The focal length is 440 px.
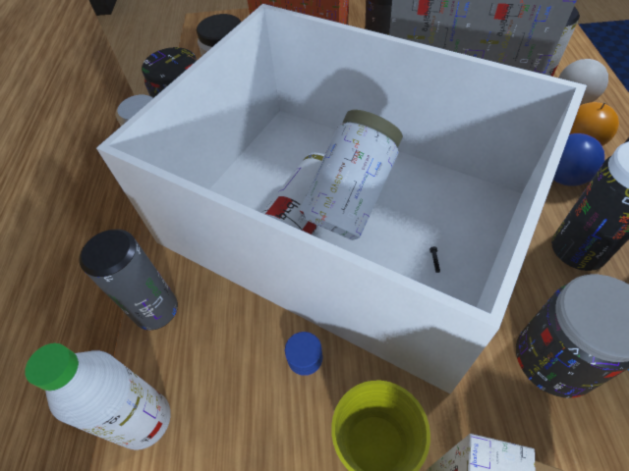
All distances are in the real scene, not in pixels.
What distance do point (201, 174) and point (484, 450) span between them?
466 mm

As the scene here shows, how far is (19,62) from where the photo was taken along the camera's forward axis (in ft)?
2.14

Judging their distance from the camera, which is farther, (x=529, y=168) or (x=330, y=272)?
(x=529, y=168)

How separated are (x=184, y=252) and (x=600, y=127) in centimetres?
56.8

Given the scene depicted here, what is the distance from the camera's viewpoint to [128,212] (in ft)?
3.23

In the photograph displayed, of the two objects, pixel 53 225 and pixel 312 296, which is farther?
pixel 53 225

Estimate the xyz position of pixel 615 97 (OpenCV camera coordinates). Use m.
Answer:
(0.471, -0.216, 0.682)

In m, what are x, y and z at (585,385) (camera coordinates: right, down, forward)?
(0.245, 0.135, 0.395)

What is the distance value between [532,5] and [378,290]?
0.43 metres

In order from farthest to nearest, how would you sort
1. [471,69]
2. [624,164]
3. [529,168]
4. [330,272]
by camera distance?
[529,168], [471,69], [624,164], [330,272]

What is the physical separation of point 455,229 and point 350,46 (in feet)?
0.87

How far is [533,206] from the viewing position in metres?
0.36

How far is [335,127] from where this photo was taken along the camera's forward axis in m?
0.67

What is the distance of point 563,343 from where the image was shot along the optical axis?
0.37 m

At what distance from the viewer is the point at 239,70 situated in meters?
0.57

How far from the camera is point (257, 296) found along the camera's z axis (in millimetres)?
520

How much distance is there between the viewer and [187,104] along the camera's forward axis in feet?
1.68
